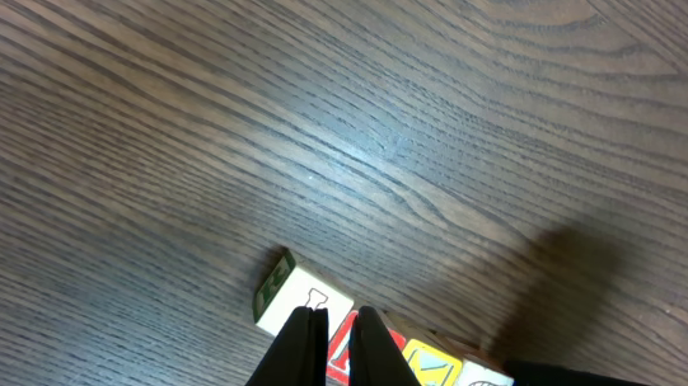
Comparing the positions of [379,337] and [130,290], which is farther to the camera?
[130,290]

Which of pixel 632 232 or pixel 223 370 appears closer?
pixel 223 370

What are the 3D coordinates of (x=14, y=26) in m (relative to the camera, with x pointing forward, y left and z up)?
(0.155, 0.130, 0.066)

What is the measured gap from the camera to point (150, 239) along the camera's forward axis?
0.580ft

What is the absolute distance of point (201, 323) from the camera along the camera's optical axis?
0.19 meters

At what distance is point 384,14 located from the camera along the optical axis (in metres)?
0.19

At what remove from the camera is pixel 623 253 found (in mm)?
242

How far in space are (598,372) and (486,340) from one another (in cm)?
7.9

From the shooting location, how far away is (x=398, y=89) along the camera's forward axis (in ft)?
0.65

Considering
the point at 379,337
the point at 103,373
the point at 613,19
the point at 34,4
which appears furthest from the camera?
the point at 613,19

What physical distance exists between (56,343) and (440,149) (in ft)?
0.64

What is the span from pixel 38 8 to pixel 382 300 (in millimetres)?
196

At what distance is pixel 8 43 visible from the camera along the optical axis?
0.15 m

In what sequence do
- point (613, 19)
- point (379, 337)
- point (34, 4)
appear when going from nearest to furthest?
1. point (379, 337)
2. point (34, 4)
3. point (613, 19)

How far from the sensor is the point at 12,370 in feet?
0.55

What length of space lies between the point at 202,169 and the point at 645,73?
0.792ft

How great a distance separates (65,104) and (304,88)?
0.10 metres

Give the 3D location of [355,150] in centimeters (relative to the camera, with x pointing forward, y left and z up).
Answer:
(19.6, -0.5, 2.0)

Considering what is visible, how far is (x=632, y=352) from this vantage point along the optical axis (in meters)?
0.25

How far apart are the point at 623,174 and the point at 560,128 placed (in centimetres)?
5.0

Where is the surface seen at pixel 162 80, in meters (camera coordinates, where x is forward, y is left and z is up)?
(0.171, 0.077, 0.048)

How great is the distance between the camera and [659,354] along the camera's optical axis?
0.841 ft
